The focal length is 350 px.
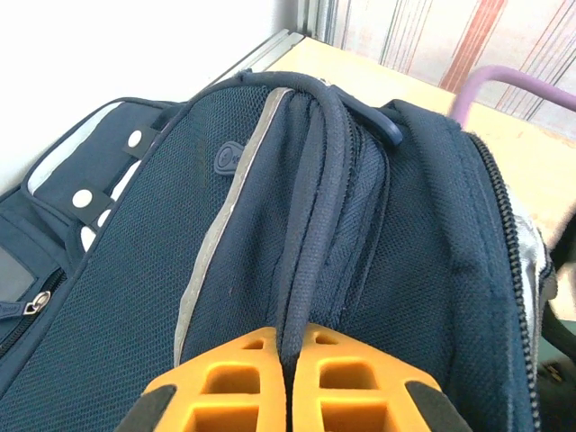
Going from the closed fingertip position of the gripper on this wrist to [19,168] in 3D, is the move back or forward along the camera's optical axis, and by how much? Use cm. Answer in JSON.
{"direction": "forward", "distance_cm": 24.0}

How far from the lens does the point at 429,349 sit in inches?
3.35

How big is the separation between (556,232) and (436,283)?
35.7cm

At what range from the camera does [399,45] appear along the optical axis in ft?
1.76

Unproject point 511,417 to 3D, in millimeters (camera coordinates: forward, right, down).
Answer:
(69, 45, 41)

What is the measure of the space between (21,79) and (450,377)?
377mm

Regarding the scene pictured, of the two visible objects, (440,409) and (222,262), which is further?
(222,262)

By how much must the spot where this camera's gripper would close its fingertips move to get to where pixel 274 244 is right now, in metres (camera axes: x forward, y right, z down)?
(0.015, -0.004, -0.025)

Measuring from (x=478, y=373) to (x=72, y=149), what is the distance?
40.8cm

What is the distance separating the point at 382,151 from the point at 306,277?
4.7 centimetres

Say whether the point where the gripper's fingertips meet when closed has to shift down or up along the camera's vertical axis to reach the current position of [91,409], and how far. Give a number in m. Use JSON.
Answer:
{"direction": "down", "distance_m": 0.034}

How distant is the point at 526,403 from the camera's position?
70 mm

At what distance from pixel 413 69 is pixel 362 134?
52.7cm

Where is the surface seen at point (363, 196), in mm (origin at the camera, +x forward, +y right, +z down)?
(96, 21, -5)

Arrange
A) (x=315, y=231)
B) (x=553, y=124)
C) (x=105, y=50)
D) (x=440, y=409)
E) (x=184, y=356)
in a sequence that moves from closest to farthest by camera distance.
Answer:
(x=440, y=409) → (x=315, y=231) → (x=184, y=356) → (x=105, y=50) → (x=553, y=124)

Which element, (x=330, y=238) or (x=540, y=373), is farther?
(x=540, y=373)

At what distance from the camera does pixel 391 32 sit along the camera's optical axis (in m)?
0.53

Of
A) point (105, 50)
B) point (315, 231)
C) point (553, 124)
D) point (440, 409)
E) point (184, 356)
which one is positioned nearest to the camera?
point (440, 409)

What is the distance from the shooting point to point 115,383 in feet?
0.40

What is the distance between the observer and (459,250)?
8.2 centimetres

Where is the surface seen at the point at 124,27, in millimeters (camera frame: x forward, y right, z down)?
(359, -165, -193)

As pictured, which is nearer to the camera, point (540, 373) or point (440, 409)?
point (440, 409)

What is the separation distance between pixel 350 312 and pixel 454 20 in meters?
0.52

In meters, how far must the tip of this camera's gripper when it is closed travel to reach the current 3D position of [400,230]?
0.04

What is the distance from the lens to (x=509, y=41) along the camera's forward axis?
0.45 metres

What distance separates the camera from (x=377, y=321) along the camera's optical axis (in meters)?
0.09

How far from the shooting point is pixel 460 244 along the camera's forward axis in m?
0.08
